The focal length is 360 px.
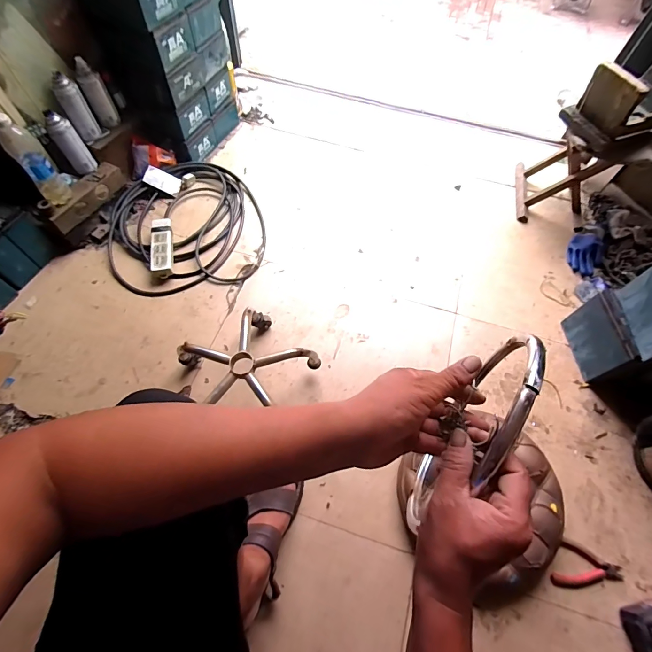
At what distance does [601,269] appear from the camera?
110.2 centimetres

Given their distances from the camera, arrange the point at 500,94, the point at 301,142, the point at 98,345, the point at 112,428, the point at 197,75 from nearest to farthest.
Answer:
the point at 112,428, the point at 98,345, the point at 197,75, the point at 301,142, the point at 500,94

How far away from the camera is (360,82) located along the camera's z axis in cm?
181.3

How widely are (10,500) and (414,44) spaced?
2716 mm

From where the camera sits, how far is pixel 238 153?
4.290ft

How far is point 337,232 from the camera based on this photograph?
1143 millimetres

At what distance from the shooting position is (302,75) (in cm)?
173.8

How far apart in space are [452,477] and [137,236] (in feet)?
3.51

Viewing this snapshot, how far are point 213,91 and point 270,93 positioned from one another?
37.5 centimetres

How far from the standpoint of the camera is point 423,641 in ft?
0.98

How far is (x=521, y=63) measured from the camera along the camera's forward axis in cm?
200.2

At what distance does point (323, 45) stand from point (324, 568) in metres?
2.44

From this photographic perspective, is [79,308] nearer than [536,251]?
Yes

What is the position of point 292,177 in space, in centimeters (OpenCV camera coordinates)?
(-11.6, -52.2, 126.8)

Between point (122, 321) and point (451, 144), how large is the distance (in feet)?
4.35

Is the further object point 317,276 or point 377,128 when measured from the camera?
point 377,128

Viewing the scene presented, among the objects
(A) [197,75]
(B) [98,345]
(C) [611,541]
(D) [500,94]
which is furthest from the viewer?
(D) [500,94]

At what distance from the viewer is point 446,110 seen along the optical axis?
5.603ft

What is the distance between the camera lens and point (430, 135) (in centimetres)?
145.5

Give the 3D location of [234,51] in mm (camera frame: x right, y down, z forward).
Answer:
(-365, -1091, 1436)

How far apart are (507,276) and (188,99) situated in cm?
111.8

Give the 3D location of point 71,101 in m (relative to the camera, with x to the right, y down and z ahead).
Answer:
(-0.675, -0.594, 0.957)
